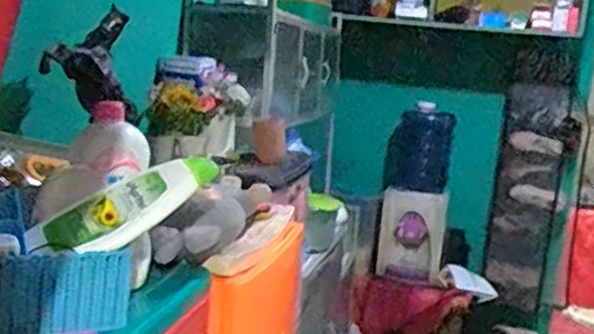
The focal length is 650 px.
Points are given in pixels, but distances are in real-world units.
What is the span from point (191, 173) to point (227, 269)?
1.130 feet

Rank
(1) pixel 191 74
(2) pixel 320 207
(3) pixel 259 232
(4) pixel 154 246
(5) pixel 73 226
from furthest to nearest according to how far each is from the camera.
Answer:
1. (2) pixel 320 207
2. (1) pixel 191 74
3. (3) pixel 259 232
4. (4) pixel 154 246
5. (5) pixel 73 226

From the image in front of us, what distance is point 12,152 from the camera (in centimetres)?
100.6

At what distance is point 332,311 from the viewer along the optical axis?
8.843 ft

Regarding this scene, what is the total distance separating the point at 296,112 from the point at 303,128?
0.795 feet

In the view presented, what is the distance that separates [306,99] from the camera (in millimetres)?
2349

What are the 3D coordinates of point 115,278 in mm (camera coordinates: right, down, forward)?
(-216, 132, 775)

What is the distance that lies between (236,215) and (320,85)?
150.3cm

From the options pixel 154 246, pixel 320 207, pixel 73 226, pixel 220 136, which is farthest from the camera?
pixel 320 207

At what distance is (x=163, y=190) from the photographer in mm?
798

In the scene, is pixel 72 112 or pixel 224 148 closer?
pixel 72 112

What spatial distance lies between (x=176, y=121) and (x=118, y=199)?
0.796 metres

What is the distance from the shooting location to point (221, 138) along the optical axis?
162.9 centimetres

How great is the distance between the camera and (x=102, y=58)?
1259 mm

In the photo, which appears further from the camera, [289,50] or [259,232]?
[289,50]

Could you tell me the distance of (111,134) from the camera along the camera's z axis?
0.869 metres

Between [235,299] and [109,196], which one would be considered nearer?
[109,196]

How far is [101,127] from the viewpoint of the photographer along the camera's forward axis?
87.5cm

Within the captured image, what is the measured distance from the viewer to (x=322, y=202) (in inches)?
89.14

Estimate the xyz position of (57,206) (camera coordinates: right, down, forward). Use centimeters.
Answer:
(-29.3, 4.8, 79.7)

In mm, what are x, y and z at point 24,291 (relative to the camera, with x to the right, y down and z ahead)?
(-296, 135, 707)

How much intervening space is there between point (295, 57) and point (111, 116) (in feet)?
4.687

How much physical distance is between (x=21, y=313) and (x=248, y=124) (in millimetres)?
1223
